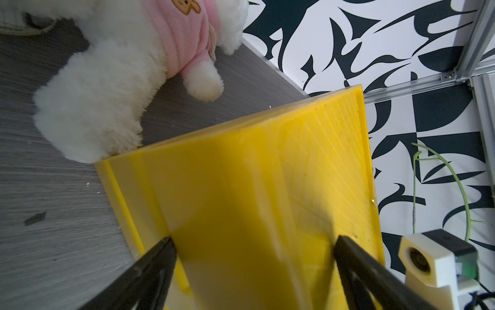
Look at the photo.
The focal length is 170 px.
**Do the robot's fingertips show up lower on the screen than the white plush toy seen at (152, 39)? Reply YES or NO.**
YES.

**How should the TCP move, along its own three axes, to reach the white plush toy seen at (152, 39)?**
Left 3.6 in, then up 3.9 in, then forward 4.7 in.

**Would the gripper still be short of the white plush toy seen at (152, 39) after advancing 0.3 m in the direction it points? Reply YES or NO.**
NO.

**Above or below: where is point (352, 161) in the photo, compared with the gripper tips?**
Above.

